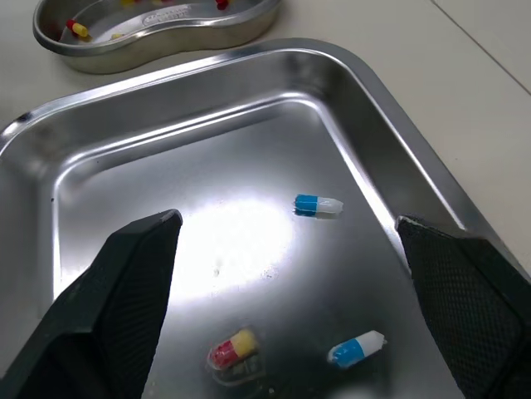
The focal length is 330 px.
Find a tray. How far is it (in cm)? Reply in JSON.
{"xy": [155, 28], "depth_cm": 20.8}
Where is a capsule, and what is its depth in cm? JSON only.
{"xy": [242, 344], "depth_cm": 13.6}
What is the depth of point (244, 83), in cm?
19.5
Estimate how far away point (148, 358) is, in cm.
7.1
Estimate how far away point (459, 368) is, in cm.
7.0
